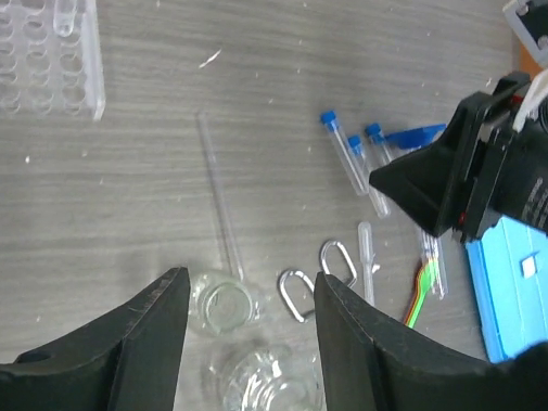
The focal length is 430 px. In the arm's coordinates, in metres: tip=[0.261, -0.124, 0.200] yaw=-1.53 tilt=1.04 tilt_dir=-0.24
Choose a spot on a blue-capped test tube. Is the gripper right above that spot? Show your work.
Blue-capped test tube: at (351, 163)
Where the gripper would land: (144, 272)
Error right in the picture ~ 0.187 m
Error up in the picture ~ 0.104 m
Picture right, in the arm's axes = (cos(yaw), sin(yaw)) = (cos(-1.53), sin(-1.53)) = (0.041, -0.999)
Picture up, in the arm's axes = (-sin(yaw), cos(yaw)) = (0.999, 0.041)
Move = error right * picture right + error up * picture up = 0.187 * (0.041, -0.999) + 0.104 * (0.999, 0.041) = (0.112, -0.183) m
New position = tip + move = (0.261, -0.124) + (0.112, -0.183) = (0.373, -0.307) m
Distance to move = sqrt(0.112**2 + (-0.183)**2) = 0.215 m
Lined up (within 0.02 m)? 0.215 >= 0.02, so no
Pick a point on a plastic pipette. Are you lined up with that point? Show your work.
Plastic pipette: at (362, 228)
Where the gripper would land: (144, 272)
Error right in the picture ~ 0.200 m
Error up in the picture ~ 0.043 m
Picture right, in the arm's axes = (cos(yaw), sin(yaw)) = (cos(-1.53), sin(-1.53)) = (0.041, -0.999)
Picture up, in the arm's axes = (-sin(yaw), cos(yaw)) = (0.999, 0.041)
Move = error right * picture right + error up * picture up = 0.200 * (0.041, -0.999) + 0.043 * (0.999, 0.041) = (0.051, -0.198) m
New position = tip + move = (0.261, -0.124) + (0.051, -0.198) = (0.312, -0.322) m
Distance to move = sqrt(0.051**2 + (-0.198)**2) = 0.204 m
Lined up (within 0.02 m)? 0.204 >= 0.02, so no
